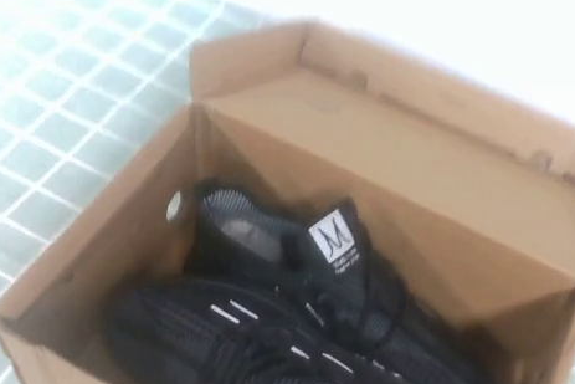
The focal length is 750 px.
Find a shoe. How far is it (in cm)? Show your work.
Location: (321, 264)
Opposite edges: (197, 195), (462, 348)
Size in pixels = √((462 − 197)² + (348 − 195)²) = 306 px
Actual size ≈ 23.5 cm
Depth = focal length × actual size ÷ size in pixels = 750 × 23.5 ÷ 306 = 57.6 cm
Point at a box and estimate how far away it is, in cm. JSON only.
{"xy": [501, 208], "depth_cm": 58.4}
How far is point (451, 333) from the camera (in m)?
0.596
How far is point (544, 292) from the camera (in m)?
0.547
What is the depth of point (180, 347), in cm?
51.8
